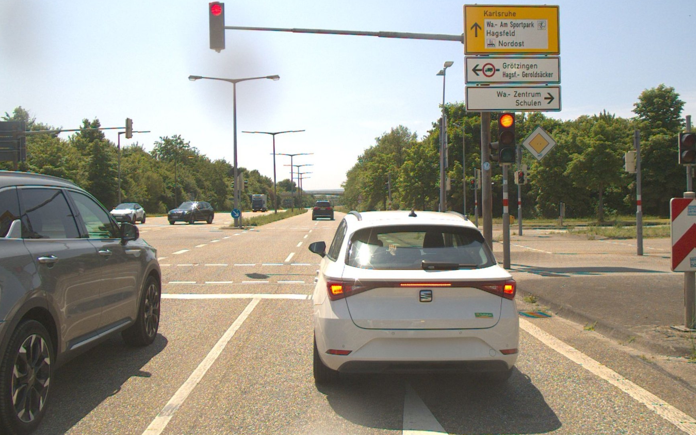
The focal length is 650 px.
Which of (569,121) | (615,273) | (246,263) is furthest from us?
(569,121)

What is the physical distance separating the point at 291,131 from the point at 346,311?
66.3m

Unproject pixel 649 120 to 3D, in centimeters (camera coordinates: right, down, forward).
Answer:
(2687, -828, 5713)

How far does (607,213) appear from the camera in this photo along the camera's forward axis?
57.4 meters

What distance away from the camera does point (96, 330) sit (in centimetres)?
563

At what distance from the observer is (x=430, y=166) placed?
6448cm

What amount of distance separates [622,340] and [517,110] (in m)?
10.7

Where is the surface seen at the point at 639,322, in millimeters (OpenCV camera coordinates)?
(3314, 1137, 7333)

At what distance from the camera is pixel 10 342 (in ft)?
13.1

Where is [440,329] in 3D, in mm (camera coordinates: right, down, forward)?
(678, 783, 4733)

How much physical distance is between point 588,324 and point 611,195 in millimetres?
54287

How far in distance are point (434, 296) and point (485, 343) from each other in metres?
0.50

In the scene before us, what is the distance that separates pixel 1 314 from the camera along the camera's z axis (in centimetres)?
390

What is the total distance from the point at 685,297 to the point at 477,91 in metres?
8.68

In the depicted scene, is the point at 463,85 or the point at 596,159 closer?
the point at 463,85

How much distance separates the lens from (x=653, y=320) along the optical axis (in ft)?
24.5

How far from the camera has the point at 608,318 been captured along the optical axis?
801 centimetres

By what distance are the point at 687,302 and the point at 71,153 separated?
2666 inches

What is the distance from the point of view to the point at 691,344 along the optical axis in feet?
21.4

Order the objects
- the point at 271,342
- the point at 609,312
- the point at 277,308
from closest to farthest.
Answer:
the point at 271,342
the point at 609,312
the point at 277,308

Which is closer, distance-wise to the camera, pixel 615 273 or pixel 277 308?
pixel 277 308

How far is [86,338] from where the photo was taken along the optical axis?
523cm
